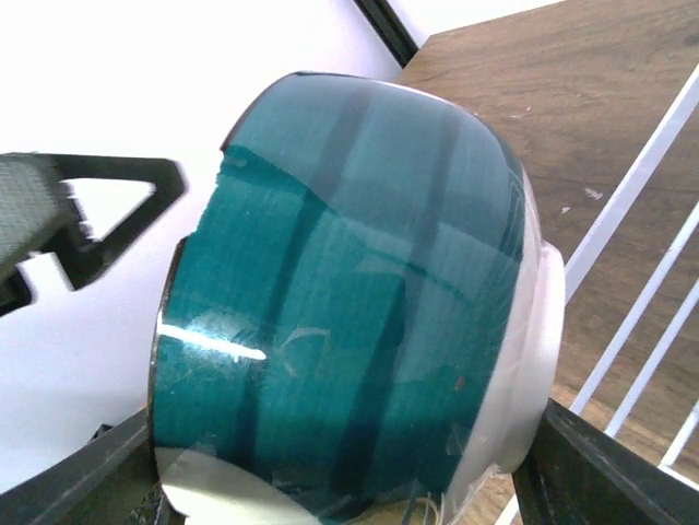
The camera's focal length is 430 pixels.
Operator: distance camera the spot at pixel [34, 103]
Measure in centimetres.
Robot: 47.7
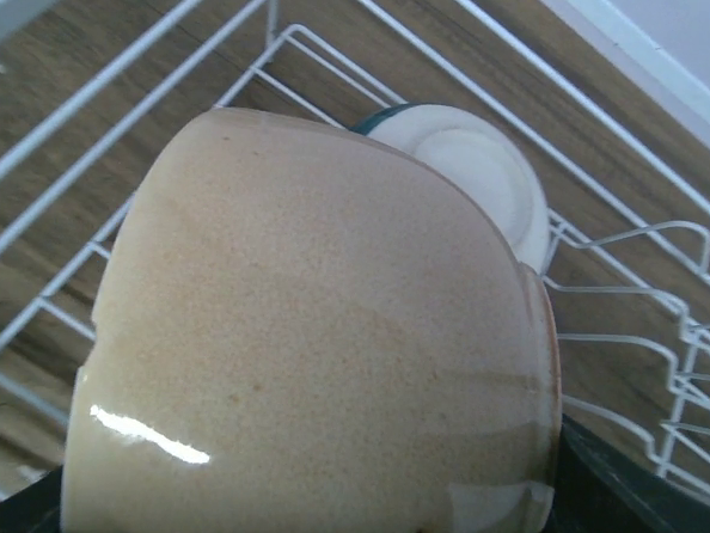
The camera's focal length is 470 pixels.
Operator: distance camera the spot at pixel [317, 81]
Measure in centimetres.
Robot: 26.7
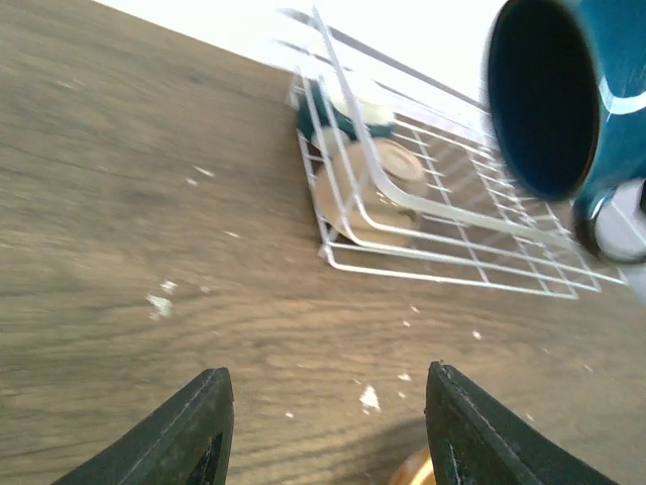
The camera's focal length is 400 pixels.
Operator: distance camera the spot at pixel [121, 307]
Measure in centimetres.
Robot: 24.6
